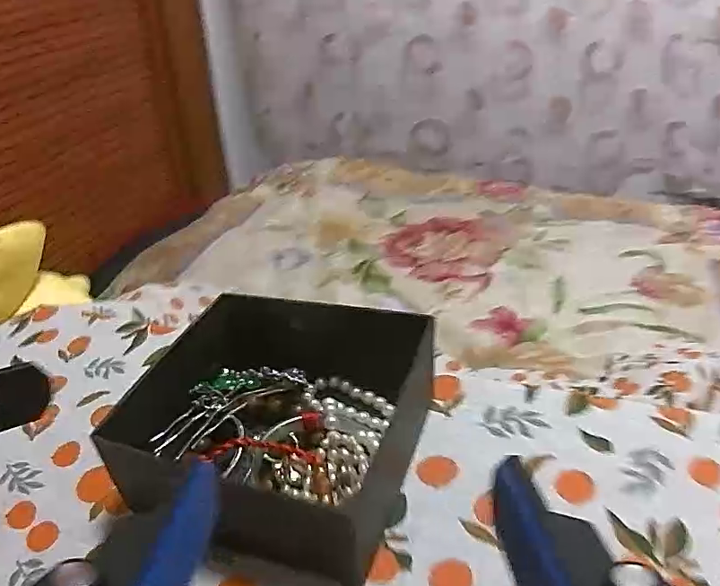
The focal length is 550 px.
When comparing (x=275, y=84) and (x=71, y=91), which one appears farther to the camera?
(x=275, y=84)

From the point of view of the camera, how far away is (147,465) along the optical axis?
0.699 feet

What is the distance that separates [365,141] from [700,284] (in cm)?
150.7

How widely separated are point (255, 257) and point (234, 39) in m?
1.48

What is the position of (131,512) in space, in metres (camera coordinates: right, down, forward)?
(-0.118, 0.111, 0.251)

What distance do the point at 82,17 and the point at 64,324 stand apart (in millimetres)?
847

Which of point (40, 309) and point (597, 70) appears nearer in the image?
point (40, 309)

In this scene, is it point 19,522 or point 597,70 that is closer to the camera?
point 19,522

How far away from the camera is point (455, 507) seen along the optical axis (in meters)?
0.24

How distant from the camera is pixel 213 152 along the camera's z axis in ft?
7.24

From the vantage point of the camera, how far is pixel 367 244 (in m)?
1.13

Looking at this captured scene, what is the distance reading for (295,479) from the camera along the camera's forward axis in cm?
24.2

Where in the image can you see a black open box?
(400, 369)

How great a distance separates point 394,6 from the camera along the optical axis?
6.005ft

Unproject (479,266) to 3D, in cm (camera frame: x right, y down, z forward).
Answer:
(22.2, -5.0, 101.6)

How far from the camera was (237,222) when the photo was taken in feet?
3.85

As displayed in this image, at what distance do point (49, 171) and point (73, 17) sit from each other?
12.83 inches

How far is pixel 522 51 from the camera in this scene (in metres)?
1.76
